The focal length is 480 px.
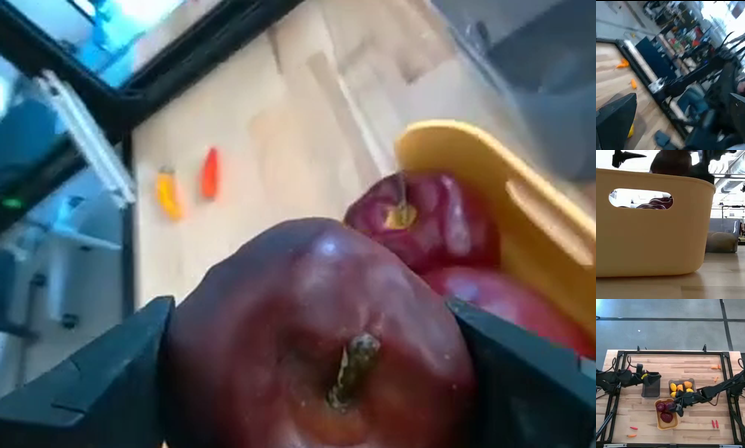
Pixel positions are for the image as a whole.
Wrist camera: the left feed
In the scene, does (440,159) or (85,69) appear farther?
(85,69)

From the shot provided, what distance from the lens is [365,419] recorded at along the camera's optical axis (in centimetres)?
8.0

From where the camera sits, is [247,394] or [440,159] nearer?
[247,394]

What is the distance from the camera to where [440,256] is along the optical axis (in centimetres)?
19.7

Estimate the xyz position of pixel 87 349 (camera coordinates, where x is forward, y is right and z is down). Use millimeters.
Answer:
(76, -34, 20)

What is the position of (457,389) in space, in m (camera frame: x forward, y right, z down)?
(0.084, 0.027, 0.028)

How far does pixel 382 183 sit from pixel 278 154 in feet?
0.606

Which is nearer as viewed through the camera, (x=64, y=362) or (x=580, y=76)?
(x=64, y=362)

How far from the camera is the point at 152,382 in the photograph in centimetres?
7.9

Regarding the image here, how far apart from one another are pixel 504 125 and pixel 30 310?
2.309m

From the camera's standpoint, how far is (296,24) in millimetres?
468

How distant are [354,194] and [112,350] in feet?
0.890

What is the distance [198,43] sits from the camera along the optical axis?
1.708ft

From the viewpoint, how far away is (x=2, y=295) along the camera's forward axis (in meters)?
2.069

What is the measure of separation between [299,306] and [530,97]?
0.550 ft

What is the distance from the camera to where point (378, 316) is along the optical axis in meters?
0.083

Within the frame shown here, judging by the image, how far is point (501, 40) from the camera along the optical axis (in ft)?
1.064
